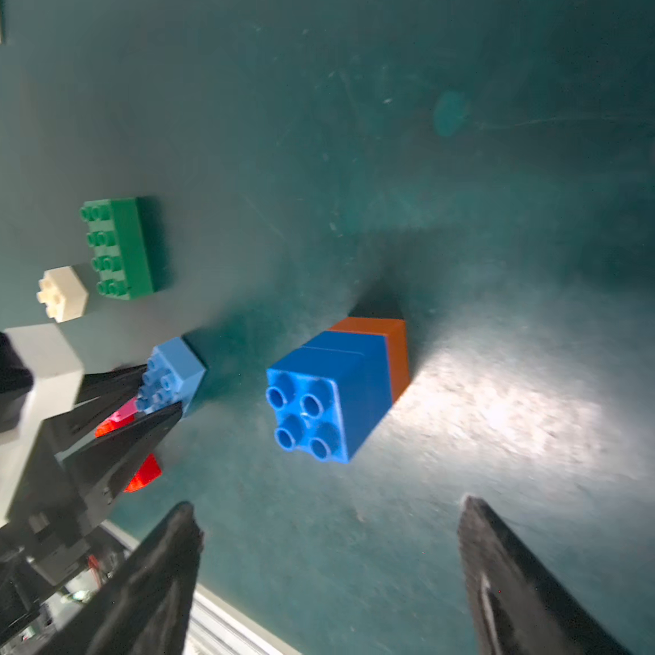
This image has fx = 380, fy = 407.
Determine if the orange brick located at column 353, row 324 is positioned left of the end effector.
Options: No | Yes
No

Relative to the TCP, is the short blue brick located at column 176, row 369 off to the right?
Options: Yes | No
No

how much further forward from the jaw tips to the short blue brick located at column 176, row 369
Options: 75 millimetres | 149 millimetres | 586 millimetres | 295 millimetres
149 millimetres

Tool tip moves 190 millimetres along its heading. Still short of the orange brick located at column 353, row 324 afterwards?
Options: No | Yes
No

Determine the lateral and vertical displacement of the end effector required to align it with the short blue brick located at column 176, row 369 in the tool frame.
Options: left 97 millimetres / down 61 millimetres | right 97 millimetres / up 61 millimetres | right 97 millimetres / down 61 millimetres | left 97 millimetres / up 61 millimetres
left 97 millimetres / down 61 millimetres

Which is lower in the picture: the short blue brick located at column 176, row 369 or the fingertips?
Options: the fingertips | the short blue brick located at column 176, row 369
the fingertips

